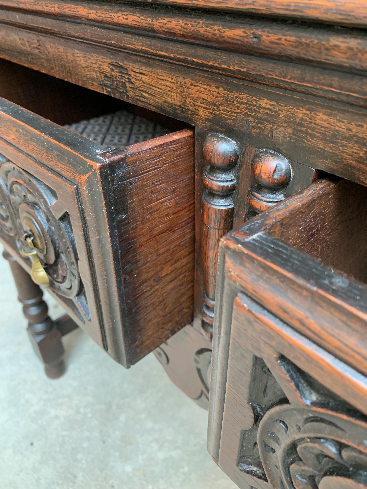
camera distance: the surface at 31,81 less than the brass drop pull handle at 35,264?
No.

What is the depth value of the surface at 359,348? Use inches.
About 8.5 in.

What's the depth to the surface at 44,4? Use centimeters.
About 35.9 cm.

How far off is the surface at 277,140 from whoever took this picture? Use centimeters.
About 29.0 cm.

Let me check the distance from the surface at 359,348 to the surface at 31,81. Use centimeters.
About 42.7 cm.

